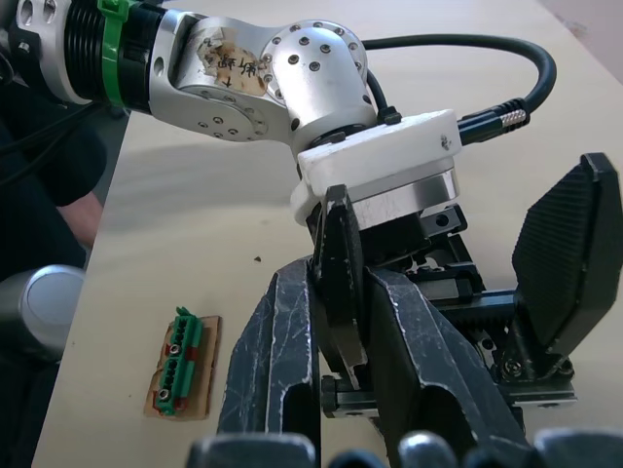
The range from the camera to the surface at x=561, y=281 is 8.4 cm.
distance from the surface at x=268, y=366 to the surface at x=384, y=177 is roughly 6.8 cm
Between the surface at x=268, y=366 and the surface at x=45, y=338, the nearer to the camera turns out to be the surface at x=268, y=366.
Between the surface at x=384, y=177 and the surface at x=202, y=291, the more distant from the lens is the surface at x=202, y=291.
